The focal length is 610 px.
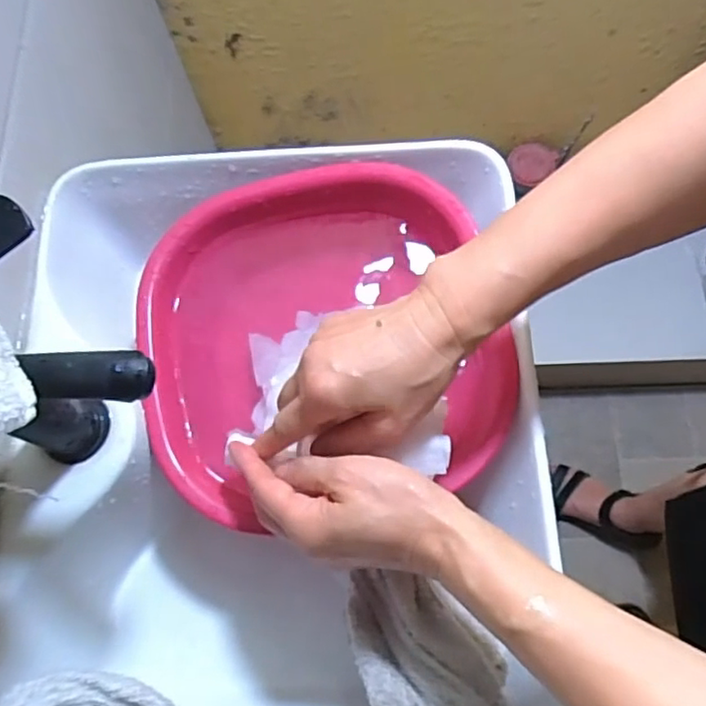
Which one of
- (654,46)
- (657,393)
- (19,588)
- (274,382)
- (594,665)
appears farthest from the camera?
(657,393)

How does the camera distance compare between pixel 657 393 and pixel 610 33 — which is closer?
pixel 610 33

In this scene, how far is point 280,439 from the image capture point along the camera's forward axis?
0.382 meters

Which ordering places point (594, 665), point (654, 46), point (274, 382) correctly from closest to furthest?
point (594, 665) → point (274, 382) → point (654, 46)

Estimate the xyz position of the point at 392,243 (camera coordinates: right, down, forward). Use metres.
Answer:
(0.035, -0.097, 0.542)

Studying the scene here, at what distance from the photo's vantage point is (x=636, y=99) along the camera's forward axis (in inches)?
38.95

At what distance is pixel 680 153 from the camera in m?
0.309

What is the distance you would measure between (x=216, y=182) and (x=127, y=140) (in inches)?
20.87

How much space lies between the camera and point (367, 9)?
2.740 feet

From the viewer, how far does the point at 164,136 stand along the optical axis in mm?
977

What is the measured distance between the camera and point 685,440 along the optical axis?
122.2 centimetres

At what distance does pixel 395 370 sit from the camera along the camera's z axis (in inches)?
13.57

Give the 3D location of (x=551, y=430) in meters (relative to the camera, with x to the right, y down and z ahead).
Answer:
(0.395, 0.154, 1.239)

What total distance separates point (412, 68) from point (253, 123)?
281mm

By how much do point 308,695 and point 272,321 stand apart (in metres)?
0.293

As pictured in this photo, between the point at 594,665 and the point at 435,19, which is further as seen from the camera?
the point at 435,19

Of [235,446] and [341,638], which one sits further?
[341,638]

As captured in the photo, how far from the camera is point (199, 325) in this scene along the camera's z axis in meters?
0.505

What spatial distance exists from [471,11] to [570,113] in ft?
0.904

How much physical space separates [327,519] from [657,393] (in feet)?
3.664

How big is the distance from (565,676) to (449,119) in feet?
3.066

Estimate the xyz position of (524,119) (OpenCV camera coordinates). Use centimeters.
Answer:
(28.8, -39.3, 104.0)

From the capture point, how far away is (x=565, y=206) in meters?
0.331
